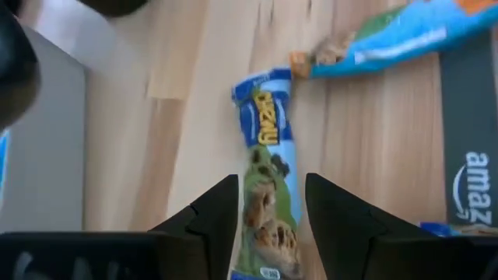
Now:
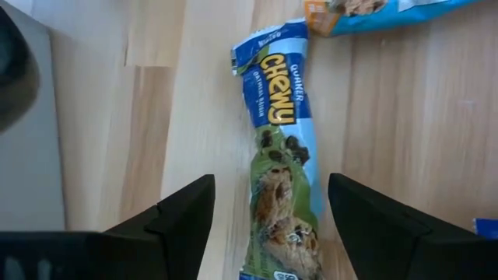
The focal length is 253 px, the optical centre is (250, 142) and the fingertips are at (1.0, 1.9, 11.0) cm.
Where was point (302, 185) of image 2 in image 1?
[283, 194]
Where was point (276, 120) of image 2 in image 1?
[264, 141]
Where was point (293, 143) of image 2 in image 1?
[277, 160]
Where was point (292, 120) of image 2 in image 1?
[277, 141]
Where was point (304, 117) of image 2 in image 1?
[286, 139]
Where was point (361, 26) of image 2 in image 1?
[330, 73]
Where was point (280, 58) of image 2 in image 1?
[268, 95]
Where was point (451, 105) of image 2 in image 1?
[403, 134]
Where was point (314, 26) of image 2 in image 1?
[296, 71]
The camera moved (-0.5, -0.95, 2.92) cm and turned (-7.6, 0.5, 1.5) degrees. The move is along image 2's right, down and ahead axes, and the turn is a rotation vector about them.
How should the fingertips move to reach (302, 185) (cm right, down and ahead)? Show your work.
Same point in image 1: (283, 194)
Lens distortion: small
Corrected for the turn = (283, 194) rotated by (7.6, -0.5, -1.5) degrees = (281, 159)
Parallax in y = 159 − 185 = -26 px
Pixels from centre = 159 − 142 = 17 px
Depth = (focal length × move down − pixels from centre × move ahead) ÷ parallax = (253 × (-0.95) − 17 × 2.92) ÷ (-26) = (-240.35 − 49.64) ÷ (-26) = -289.99 ÷ (-26) = 11.2 cm
Right of the camera = (x − centre x) × depth ÷ focal length = (302 − 250) × 11.2 ÷ 253 = 2.3 cm
Down from the camera = (y − centre y) × depth ÷ focal length = (185 − 142) × 11.2 ÷ 253 = 1.9 cm
Offset = (right, down, depth) − fingertips = (2.3, 1.9, 11.2) − (1.0, 1.9, 11.0) = (1.3, 0.0, 0.2) cm
Would the fingertips close on that exact spot? yes
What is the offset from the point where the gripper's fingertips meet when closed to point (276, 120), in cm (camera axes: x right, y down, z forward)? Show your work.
Same point in image 1: (264, 141)
Lens distortion: small
Corrected for the turn = (264, 141) rotated by (7.6, -0.5, -1.5) degrees = (261, 107)
Parallax in x = 261 − 276 = -15 px
Pixels from centre = 261 − 250 = 11 px
Depth = (focal length × move right − pixels from centre × move ahead) ÷ parallax = (253 × (-0.5) − 11 × 2.92) ÷ (-15) = (-126.5 − 32.12) ÷ (-15) = -158.62 ÷ (-15) = 10.6 cm
Right of the camera = (x − centre x) × depth ÷ focal length = (276 − 250) × 10.6 ÷ 253 = 1.1 cm
Down from the camera = (y − centre y) × depth ÷ focal length = (120 − 142) × 10.6 ÷ 253 = -0.9 cm
Offset = (right, down, depth) − fingertips = (1.1, -0.9, 10.6) − (1.0, 1.9, 11.0) = (0.1, -2.8, -0.4) cm
Would the fingertips close on that exact spot? no
